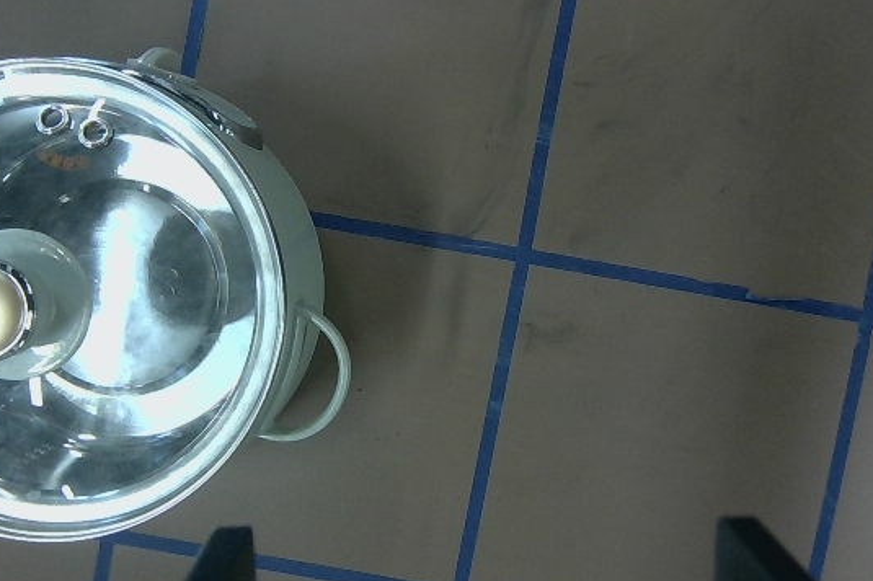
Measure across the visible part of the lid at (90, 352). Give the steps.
Real size ≈ 23.2 cm
Endpoints: (90, 62), (90, 536)
Size in the image = 536 - 62 = 474 px
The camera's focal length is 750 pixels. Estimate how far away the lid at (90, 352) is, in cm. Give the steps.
Depth = focal length × real size / size in the image = 750 × 23.2 / 474 = 36.7 cm
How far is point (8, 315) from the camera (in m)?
0.314
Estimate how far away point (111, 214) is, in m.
0.426
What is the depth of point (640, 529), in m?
0.511
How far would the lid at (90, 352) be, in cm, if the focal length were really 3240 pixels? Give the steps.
Depth = focal length × real size / size in the image = 3240 × 23.2 / 474 = 158.6 cm
